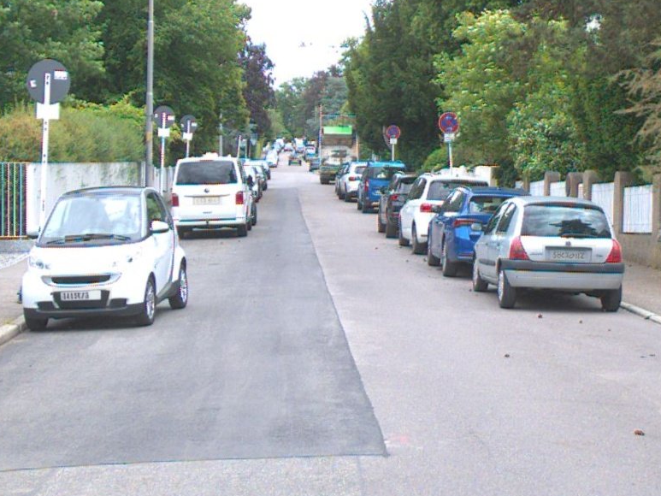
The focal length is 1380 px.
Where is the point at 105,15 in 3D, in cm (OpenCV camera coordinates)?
(-850, -838, 5226)

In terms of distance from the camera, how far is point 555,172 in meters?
34.1

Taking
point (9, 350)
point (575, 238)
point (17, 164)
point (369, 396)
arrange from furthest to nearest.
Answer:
point (17, 164), point (575, 238), point (9, 350), point (369, 396)

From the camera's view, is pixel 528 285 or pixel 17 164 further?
pixel 17 164

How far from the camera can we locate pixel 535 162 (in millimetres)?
36195

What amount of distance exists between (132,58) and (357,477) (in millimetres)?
45781

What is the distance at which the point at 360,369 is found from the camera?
11.9m

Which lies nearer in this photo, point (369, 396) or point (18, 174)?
point (369, 396)

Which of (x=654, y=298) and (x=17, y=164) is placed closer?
(x=654, y=298)

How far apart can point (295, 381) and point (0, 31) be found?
30966 mm

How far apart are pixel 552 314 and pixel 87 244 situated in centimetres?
579

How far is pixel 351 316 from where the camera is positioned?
16.1 meters

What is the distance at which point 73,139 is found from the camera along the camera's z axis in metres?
33.5

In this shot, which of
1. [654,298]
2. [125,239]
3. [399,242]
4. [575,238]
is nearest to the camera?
[125,239]

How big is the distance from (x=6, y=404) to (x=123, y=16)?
148 ft

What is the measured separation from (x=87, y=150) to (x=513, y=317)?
20387 millimetres

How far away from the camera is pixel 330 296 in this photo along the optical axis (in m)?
18.7

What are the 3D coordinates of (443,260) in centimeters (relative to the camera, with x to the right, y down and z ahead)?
(224, 24, 2734)

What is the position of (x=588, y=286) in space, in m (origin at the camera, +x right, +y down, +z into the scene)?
(3.33, 0.46, 17.70)

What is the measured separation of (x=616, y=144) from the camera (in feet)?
85.3

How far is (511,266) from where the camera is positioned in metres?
17.8

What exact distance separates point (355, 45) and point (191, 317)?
196 feet

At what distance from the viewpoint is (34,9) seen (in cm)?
4045
